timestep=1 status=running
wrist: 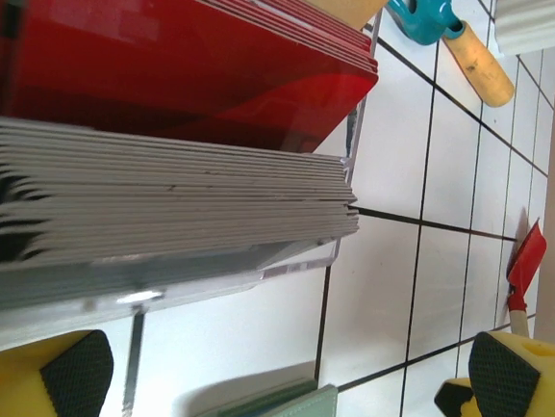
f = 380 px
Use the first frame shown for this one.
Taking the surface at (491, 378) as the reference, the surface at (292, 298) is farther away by 0.097 m.
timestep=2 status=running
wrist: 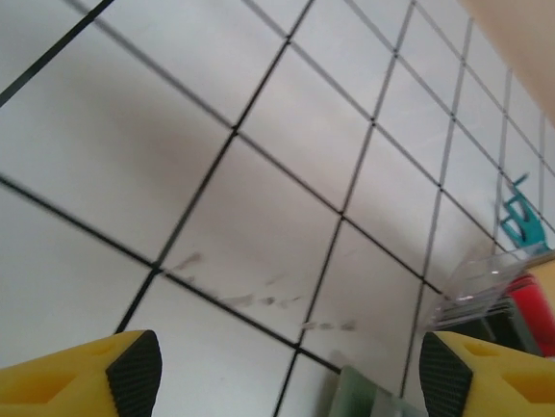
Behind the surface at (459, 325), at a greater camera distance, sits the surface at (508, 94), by 0.235 m.
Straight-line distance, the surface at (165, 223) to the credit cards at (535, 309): 0.290 m.
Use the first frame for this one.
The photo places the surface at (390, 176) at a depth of 0.236 m.
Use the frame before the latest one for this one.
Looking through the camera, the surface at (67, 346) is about 0.081 m away.
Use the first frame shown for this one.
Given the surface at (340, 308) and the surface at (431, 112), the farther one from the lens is the surface at (431, 112).
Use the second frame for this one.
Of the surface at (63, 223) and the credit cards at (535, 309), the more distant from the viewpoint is the credit cards at (535, 309).
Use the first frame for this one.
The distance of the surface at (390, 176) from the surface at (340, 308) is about 0.087 m.
